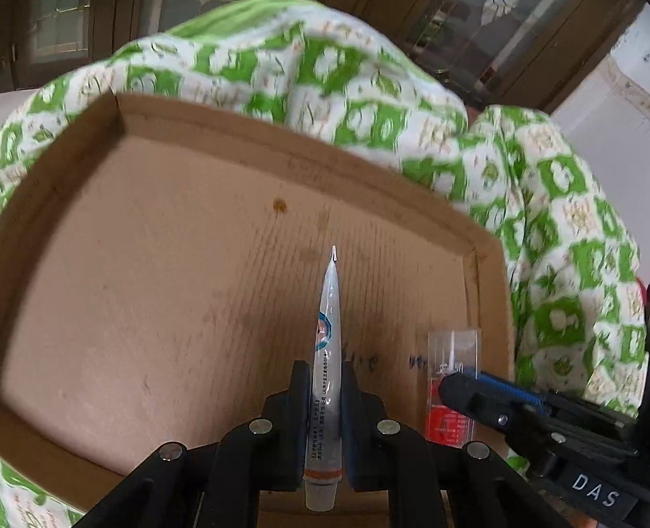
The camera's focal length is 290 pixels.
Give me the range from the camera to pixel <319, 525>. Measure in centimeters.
about 9.4cm

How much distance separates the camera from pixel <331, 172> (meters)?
about 0.190m

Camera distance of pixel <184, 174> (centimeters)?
about 16.8cm

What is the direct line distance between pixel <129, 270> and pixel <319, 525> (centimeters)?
about 15.9cm

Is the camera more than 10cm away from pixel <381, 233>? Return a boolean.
true

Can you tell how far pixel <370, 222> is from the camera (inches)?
about 8.2in

